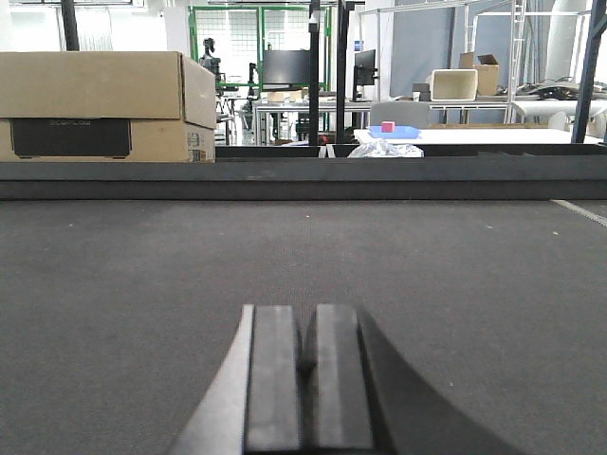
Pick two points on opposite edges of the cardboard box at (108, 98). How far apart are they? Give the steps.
Physical size ≈ 20.2 cm
Edge pixels: (108, 52), (108, 156)
Size in pixels = 156 - 52 = 104 px
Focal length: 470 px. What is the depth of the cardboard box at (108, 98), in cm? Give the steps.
Depth = focal length * physical size / size in pixels = 470 * 20.2 / 104 = 91.3 cm
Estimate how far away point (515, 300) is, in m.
0.521
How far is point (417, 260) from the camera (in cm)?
63.6
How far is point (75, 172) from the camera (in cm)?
93.8
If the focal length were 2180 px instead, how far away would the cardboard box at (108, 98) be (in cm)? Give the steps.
Depth = focal length * physical size / size in pixels = 2180 * 20.2 / 104 = 423.4 cm
